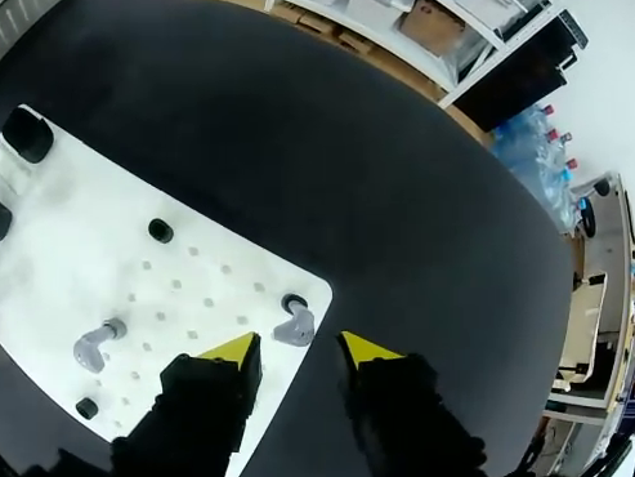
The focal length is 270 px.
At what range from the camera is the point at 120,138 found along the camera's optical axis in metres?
0.134

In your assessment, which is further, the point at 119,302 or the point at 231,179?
the point at 231,179

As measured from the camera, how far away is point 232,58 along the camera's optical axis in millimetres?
167

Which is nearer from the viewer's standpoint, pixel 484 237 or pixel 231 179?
pixel 231 179

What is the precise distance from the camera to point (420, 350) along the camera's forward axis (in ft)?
0.548

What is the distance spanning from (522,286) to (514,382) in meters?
0.101

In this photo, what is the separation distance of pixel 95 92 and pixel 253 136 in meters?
0.136

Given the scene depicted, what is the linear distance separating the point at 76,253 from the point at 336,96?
0.205m

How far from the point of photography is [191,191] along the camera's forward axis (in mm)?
143

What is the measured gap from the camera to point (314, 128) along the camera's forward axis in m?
0.174

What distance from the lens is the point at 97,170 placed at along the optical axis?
121 millimetres

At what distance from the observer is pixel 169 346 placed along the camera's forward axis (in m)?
0.120

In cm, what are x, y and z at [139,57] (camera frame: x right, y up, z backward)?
(-13.9, 14.3, -14.4)

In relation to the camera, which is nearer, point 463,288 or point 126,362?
point 126,362

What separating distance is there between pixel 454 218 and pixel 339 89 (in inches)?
5.28

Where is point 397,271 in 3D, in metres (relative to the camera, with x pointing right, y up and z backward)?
(0.052, -0.021, -0.172)

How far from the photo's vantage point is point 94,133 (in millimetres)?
127

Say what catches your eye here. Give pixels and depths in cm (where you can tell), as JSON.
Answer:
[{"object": "grey earbud", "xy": [296, 324], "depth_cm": 11.1}, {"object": "white board", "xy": [70, 259]}]
